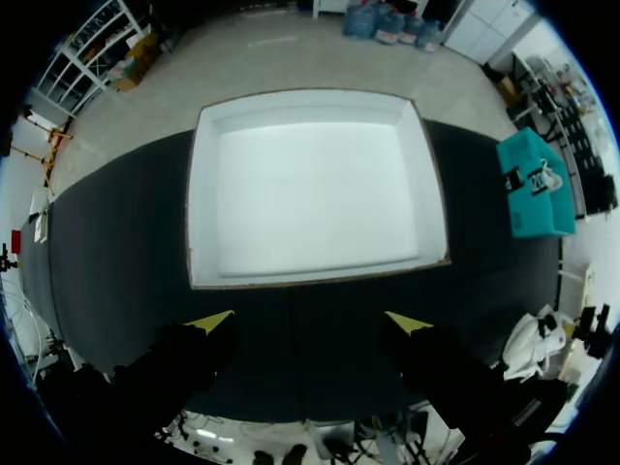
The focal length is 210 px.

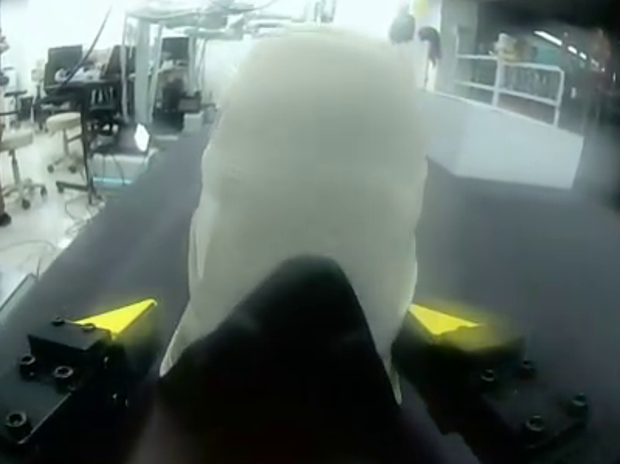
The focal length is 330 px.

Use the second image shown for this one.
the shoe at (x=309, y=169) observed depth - 6.6 cm
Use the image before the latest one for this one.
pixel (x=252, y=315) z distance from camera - 34.0 cm
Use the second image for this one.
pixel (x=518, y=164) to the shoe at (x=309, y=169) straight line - 48.0 cm
